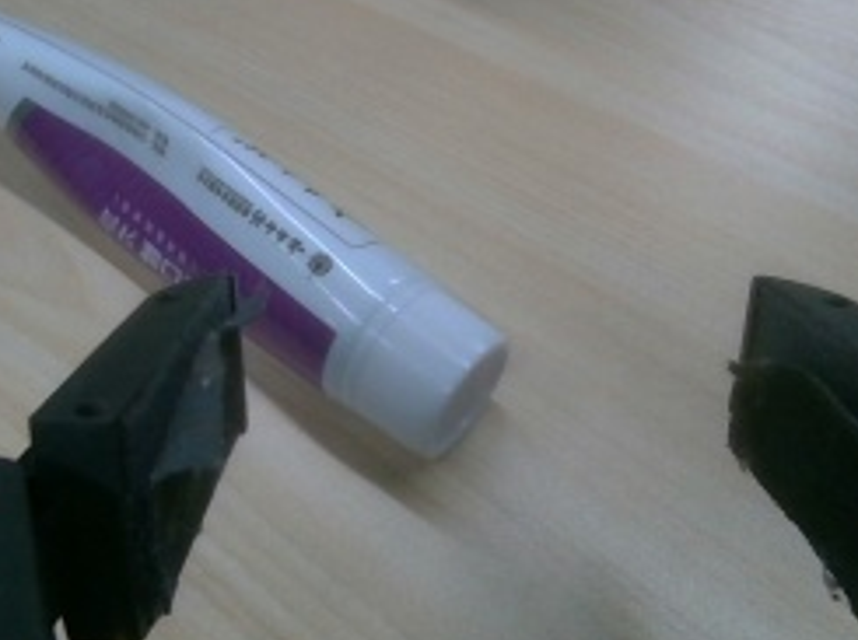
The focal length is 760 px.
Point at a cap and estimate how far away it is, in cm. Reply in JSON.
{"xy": [418, 382], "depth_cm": 13.1}
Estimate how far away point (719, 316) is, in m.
0.169
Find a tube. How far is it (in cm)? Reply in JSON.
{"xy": [187, 190], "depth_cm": 15.7}
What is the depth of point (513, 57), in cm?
22.4
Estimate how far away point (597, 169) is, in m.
0.197
